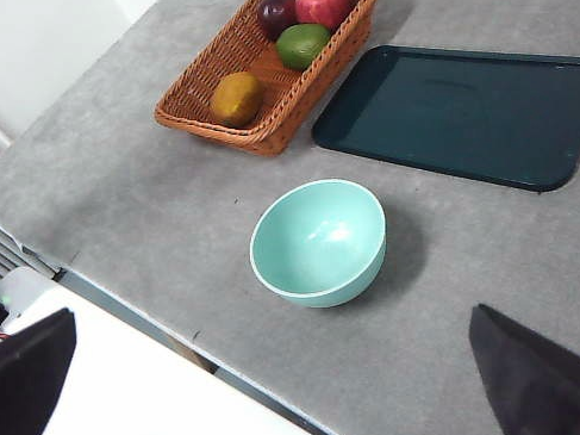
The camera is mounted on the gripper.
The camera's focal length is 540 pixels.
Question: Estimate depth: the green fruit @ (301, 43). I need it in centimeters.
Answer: 63.2 centimeters.

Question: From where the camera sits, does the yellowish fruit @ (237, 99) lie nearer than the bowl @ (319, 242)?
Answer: No.

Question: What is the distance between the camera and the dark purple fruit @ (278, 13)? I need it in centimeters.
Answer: 68.1 centimeters.

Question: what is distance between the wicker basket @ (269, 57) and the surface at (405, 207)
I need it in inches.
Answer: 12.9 inches.

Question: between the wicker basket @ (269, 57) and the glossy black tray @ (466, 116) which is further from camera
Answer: The wicker basket.

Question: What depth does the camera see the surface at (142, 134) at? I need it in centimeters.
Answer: 74.4 centimeters.

